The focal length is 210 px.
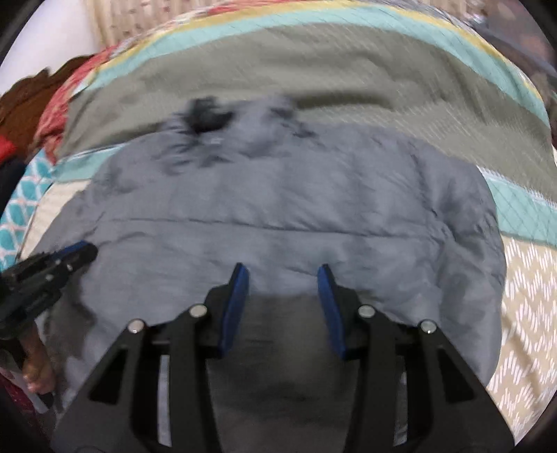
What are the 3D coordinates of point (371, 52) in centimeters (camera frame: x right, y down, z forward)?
(14.1, -26.3, 23.7)

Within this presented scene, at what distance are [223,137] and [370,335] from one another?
8.44 inches

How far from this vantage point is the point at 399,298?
98 millimetres

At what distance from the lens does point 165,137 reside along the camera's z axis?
0.703 feet

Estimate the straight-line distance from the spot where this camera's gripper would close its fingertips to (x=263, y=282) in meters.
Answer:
0.017

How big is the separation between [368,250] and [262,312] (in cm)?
6.9

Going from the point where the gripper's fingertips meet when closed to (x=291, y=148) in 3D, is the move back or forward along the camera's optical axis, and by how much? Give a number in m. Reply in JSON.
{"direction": "forward", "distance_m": 0.060}

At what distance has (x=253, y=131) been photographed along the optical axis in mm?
201

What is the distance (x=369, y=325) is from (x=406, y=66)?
0.373 meters

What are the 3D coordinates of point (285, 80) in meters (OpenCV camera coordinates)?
(0.006, -0.212, 0.275)

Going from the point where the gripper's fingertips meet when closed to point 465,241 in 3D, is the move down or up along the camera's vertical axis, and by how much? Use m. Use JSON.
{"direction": "up", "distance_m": 0.024}

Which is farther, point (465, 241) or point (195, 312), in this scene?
point (465, 241)

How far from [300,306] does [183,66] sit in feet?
1.482

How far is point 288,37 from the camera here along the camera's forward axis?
25.7 cm

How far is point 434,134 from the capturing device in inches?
8.62

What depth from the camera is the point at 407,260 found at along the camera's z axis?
0.344ft

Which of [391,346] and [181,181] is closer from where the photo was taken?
[391,346]

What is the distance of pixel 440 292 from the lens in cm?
9.2

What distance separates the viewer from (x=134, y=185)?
0.211 meters

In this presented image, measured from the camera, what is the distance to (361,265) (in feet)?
0.368

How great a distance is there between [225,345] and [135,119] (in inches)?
17.97

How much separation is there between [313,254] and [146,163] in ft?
0.761

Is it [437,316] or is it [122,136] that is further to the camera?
[122,136]

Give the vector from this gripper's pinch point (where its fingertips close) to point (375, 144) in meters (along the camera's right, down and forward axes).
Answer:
(0.083, -0.105, 0.043)

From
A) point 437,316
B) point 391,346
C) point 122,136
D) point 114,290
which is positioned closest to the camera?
point 391,346

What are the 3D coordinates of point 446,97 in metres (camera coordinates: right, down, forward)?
(0.285, -0.213, 0.240)

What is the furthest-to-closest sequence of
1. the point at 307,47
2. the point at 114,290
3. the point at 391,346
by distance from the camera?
the point at 307,47, the point at 114,290, the point at 391,346
